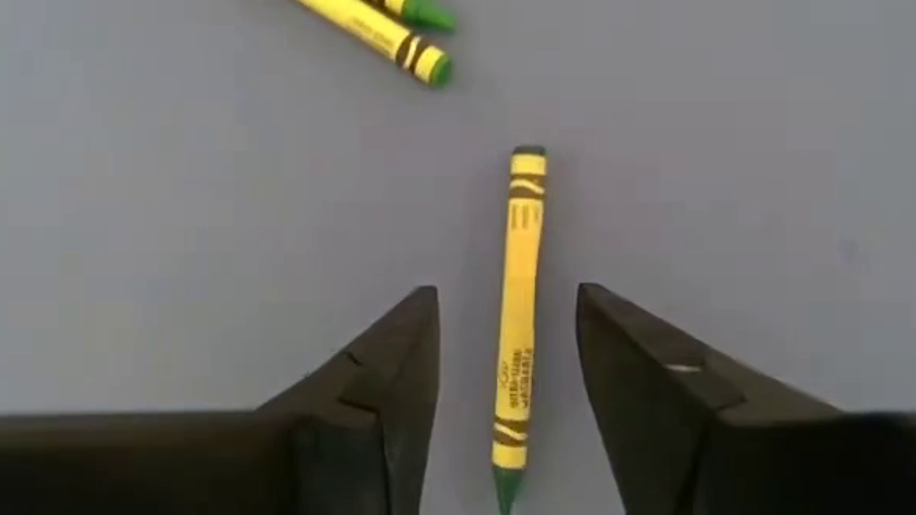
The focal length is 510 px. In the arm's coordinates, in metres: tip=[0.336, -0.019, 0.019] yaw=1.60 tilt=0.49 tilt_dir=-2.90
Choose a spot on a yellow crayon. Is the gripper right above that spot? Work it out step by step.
Yellow crayon: pixel (515, 319)
Going straight down, the gripper lands at: (509, 315)
Gap right in the picture ≈ 0.002 m
Gap up in the picture ≈ -0.001 m
Picture right, in the arm's axes = (cos(yaw), sin(yaw)) = (cos(1.60), sin(1.60)) = (-0.029, 1.000)
Picture up, in the arm's axes = (-sin(yaw), cos(yaw)) = (-1.000, -0.029)
Move = gap right × picture right + gap up × picture up = 0.002 × (-0.029, 1.000) + (-0.001) × (-1.000, -0.029) = (0.001, 0.002) m
Target = tip + move = (0.336, -0.019) + (0.001, 0.002) = (0.337, -0.017) m
Length of the move = √(0.001² + 0.002²) = 0.002 m
Lined up (within 0.02 m)? 0.002 < 0.02, so yes
